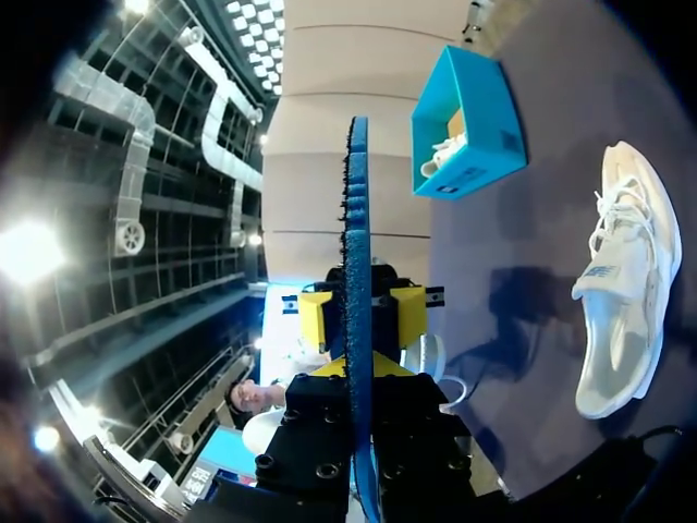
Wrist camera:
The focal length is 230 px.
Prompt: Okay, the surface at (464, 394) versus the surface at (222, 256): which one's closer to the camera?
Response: The surface at (464, 394) is closer to the camera.

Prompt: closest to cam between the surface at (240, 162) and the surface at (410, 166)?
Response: The surface at (410, 166) is the nearer one.

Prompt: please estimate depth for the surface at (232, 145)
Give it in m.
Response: Looks like 5.52 m.

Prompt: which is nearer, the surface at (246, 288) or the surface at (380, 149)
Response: The surface at (380, 149), by the look of it.

